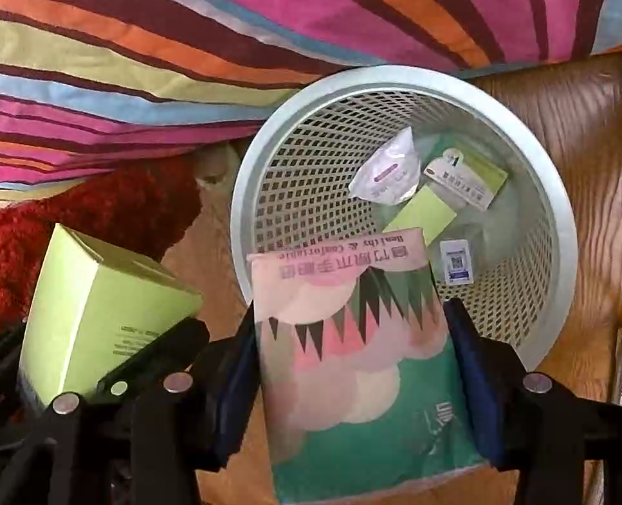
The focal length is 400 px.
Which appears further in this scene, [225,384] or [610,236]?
[610,236]

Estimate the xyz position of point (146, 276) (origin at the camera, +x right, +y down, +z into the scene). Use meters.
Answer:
(-0.060, 0.010, 0.135)

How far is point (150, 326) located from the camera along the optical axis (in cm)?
13.8

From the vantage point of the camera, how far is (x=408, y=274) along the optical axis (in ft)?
0.35

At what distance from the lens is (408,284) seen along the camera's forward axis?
4.09 inches

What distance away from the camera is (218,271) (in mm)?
665

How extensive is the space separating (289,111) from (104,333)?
0.19m

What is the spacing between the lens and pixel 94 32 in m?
0.12

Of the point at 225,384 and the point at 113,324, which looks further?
the point at 113,324

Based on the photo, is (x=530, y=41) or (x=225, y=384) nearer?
(x=225, y=384)

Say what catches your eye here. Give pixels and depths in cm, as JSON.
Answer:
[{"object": "green-and-pink soft tissue packet", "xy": [357, 378], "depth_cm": 9.4}]

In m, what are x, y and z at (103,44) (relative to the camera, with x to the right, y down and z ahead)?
(-0.092, -0.084, 0.134)

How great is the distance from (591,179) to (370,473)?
1.346 ft

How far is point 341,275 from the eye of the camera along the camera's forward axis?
106 millimetres

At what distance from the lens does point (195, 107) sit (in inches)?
9.31

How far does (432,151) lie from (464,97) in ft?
0.67

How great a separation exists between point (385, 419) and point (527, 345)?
0.597 feet

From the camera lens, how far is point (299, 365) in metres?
0.10
